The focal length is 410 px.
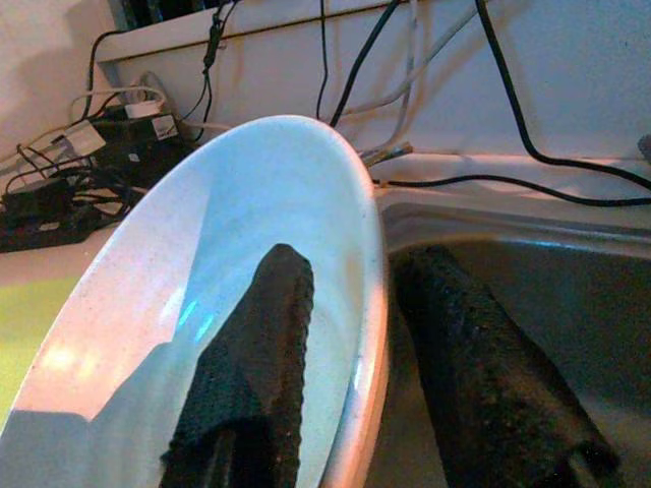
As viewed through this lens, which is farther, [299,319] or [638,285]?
[638,285]

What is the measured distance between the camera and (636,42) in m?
0.33

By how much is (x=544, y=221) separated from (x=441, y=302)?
35.4 centimetres

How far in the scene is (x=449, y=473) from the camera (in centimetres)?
6.6

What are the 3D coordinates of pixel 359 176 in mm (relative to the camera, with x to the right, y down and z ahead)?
(8, -16, 100)

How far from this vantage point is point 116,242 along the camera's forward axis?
0.614 feet

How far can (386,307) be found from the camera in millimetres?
76

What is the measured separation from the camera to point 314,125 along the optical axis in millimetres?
127

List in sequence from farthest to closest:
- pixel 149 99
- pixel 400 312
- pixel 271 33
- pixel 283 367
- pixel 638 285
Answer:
pixel 149 99
pixel 271 33
pixel 638 285
pixel 400 312
pixel 283 367

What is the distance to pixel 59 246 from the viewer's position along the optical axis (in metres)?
0.49

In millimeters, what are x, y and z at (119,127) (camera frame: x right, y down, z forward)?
(-326, -178, 640)

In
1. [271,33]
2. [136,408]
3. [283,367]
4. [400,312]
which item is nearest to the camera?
[283,367]

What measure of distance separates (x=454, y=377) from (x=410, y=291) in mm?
24

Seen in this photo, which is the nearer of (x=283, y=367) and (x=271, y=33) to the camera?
(x=283, y=367)

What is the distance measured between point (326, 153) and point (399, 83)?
0.37m

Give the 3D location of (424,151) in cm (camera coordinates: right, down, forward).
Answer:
(11.8, -10.5, 48.4)

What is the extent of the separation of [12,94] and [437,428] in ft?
2.84

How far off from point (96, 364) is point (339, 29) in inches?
16.68

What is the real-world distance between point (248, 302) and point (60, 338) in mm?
142

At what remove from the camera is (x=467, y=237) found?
1.283ft

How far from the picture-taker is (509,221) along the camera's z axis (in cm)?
38.7

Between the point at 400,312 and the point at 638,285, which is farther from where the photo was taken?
the point at 638,285

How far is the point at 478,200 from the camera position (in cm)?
43.3
